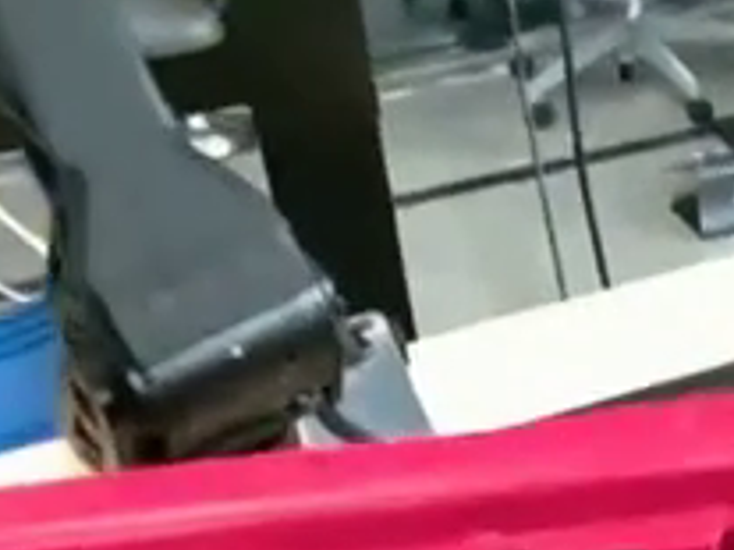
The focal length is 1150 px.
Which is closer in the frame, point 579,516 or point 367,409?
point 579,516

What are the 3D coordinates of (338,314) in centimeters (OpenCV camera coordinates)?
(-0.8, 1.4, 39.5)

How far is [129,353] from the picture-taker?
0.345 m

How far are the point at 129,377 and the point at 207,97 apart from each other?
0.408 meters

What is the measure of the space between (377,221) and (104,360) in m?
0.446

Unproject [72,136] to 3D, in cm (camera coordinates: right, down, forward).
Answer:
(-8.3, -3.9, 35.6)

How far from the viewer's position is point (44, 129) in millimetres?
355

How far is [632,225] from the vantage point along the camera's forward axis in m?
2.267

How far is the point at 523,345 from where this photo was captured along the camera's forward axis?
58.3cm

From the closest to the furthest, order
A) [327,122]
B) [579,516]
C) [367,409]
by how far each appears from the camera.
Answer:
[579,516] < [367,409] < [327,122]

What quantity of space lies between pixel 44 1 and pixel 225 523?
0.815 ft

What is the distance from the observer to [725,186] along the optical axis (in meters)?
2.237

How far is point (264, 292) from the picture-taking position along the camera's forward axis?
36.4 centimetres

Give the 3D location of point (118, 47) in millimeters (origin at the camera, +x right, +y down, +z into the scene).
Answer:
(-71, -66, 367)

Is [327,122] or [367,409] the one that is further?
[327,122]

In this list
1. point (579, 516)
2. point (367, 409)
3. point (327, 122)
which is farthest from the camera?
point (327, 122)

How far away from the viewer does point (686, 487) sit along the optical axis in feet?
0.475

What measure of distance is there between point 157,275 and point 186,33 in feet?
1.253

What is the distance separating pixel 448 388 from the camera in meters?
0.560

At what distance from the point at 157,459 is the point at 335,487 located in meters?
0.218

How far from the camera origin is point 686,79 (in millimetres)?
2675
